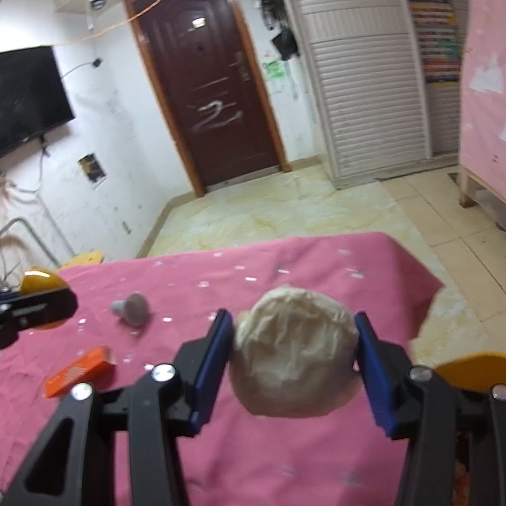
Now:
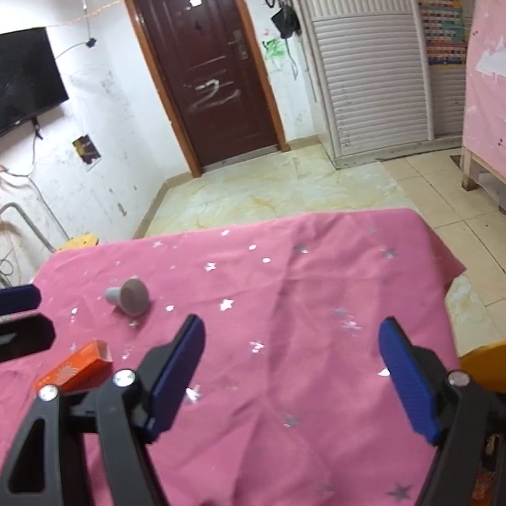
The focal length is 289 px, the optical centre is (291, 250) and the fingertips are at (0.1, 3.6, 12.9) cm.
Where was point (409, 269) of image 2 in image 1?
[374, 287]
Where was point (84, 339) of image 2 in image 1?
[91, 345]
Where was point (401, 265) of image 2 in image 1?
[368, 284]
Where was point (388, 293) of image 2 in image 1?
[356, 308]
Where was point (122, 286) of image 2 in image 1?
[126, 300]
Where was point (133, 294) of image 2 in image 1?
[135, 307]
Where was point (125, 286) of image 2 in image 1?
[128, 299]
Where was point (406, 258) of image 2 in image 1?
[373, 277]
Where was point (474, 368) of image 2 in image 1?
[450, 376]
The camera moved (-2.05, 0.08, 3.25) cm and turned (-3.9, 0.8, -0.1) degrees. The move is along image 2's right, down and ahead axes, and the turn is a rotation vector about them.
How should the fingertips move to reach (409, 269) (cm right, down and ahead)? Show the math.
Match in image 1: (374, 287)
Lens distortion: too large to triangulate
Estimated depth ≈ 20.0 cm
Right of the camera ≈ 8.7 cm
Down from the camera ≈ 1.4 cm
From the fingertips = (right, down, depth) - fingertips = (8.7, 1.4, 20.0) - (0.1, 3.6, 12.9) = (8.6, -2.2, 7.1) cm
Would closing now pinch that exact spot? no
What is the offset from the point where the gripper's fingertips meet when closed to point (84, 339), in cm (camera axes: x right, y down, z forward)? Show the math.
Match in image 1: (91, 345)
Lens distortion: too large to triangulate
Estimated depth ≈ 22.4 cm
Right of the camera ≈ -20.8 cm
Down from the camera ≈ 9.0 cm
From the fingertips = (right, down, depth) - fingertips = (-20.8, 9.0, 22.4) - (0.1, 3.6, 12.9) = (-20.9, 5.4, 9.5) cm
Would closing now pinch that exact spot? no
